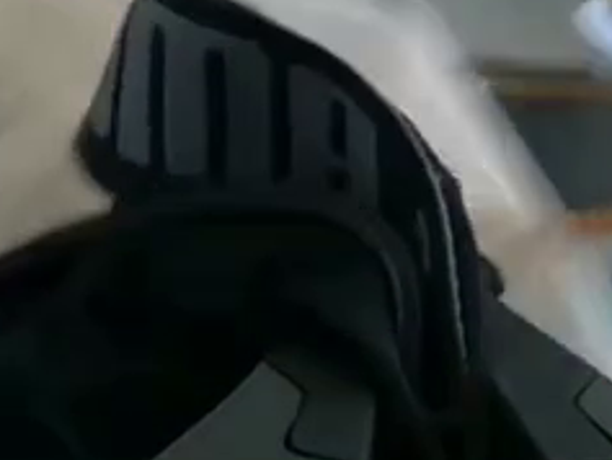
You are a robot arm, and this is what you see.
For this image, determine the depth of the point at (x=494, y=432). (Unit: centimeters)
7 cm
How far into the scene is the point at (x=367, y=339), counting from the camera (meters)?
0.08 m
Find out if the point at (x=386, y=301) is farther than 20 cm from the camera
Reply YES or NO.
NO
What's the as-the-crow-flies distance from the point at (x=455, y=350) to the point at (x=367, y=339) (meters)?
0.01 m
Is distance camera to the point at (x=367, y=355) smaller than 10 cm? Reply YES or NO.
YES
